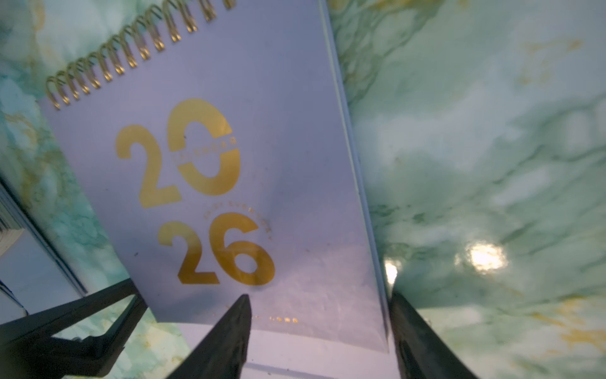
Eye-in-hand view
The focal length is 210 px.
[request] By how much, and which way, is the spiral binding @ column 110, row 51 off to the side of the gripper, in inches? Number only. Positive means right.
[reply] -3.5
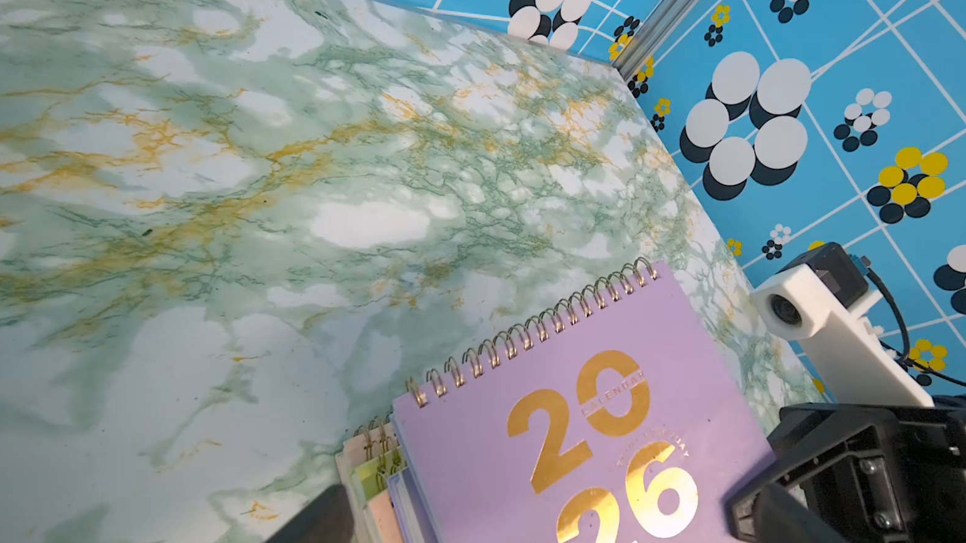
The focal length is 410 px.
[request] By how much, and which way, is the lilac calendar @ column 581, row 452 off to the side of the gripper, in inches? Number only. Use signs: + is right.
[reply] 0.6
